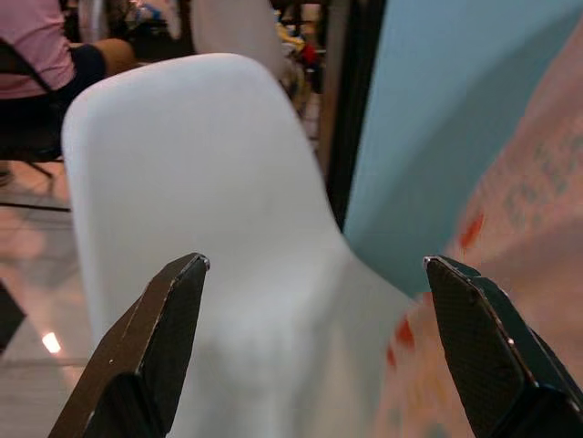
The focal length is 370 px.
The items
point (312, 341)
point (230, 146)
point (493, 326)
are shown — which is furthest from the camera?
point (312, 341)

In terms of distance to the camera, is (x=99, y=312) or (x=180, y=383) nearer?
(x=180, y=383)

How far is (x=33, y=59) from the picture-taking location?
38.62 inches

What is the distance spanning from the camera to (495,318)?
0.077m

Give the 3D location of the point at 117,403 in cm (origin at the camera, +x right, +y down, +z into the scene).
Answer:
(-3.1, 3.3, 6.5)

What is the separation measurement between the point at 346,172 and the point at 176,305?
1.680ft

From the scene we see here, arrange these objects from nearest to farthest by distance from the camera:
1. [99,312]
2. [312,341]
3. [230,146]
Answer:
[99,312]
[230,146]
[312,341]

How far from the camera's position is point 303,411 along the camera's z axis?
0.482 m

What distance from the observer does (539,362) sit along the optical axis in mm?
69

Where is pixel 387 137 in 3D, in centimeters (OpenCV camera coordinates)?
(13.2, -11.3, 53.3)

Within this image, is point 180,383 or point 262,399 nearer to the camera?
point 180,383

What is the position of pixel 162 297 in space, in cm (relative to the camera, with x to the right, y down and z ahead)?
(-2.9, 1.8, 8.1)

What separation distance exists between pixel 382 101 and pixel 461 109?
4.20 inches

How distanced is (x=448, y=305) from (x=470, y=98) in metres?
0.470

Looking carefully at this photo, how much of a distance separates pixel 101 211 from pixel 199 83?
0.169 meters

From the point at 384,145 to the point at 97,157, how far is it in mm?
374

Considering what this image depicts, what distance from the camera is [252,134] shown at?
459mm

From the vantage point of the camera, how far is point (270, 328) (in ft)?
1.783

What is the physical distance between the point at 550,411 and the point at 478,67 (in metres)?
0.487

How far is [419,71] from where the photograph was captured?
1.540ft

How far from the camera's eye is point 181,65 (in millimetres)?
391

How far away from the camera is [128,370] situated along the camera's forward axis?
6.6cm
